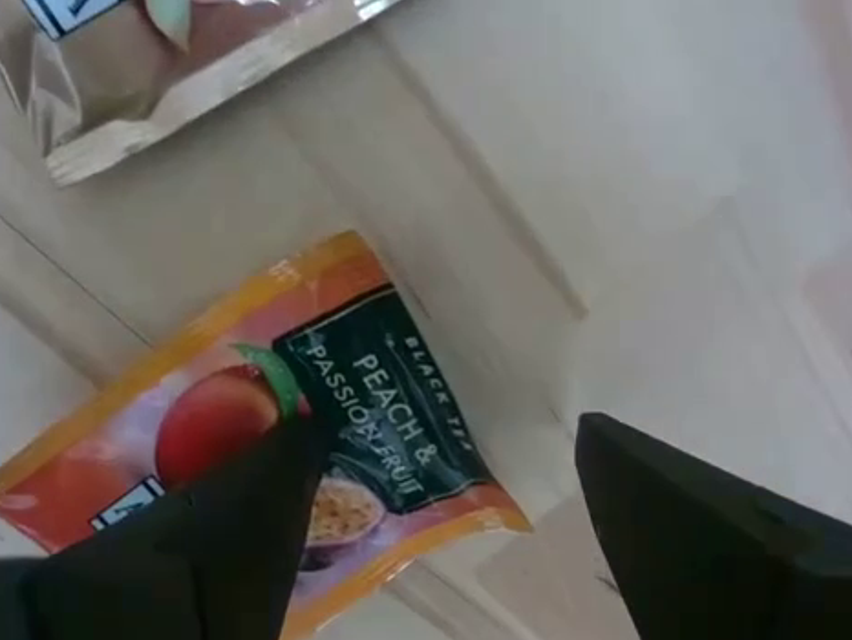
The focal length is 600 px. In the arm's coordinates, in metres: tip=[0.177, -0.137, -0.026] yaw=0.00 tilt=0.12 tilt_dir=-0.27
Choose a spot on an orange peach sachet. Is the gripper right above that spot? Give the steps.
Orange peach sachet: at (348, 410)
Going straight down, the gripper lands at: (444, 429)
Offset right in the image ~ -0.018 m
Offset up in the image ~ 0.013 m
Image right, in the arm's axes = (cos(yaw), sin(yaw)) = (cos(0.00), sin(0.00)) = (1.000, 0.000)
Image up, in the arm's axes = (-sin(yaw), cos(yaw)) = (0.000, 1.000)
Move = offset right * image right + offset up * image up = -0.018 * (1.000, 0.000) + 0.013 * (0.000, 1.000) = (-0.018, 0.013) m
New position = tip + move = (0.177, -0.137) + (-0.018, 0.013) = (0.159, -0.124) m
Length of the move = sqrt((-0.018)**2 + 0.013**2) = 0.022 m
Lined up (within 0.02 m)? 0.022 >= 0.02, so no
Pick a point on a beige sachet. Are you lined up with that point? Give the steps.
Beige sachet: at (167, 72)
Going straight down, the gripper lands at: (444, 429)
Offset right in the image ~ -0.038 m
Offset up in the image ~ 0.059 m
Image right, in the arm's axes = (cos(yaw), sin(yaw)) = (cos(0.00), sin(0.00)) = (1.000, 0.000)
Image up, in the arm's axes = (-sin(yaw), cos(yaw)) = (0.000, 1.000)
Move = offset right * image right + offset up * image up = -0.038 * (1.000, 0.000) + 0.059 * (0.000, 1.000) = (-0.038, 0.059) m
New position = tip + move = (0.177, -0.137) + (-0.038, 0.059) = (0.139, -0.078) m
Length of the move = sqrt((-0.038)**2 + 0.059**2) = 0.070 m
Lined up (within 0.02 m)? 0.070 >= 0.02, so no
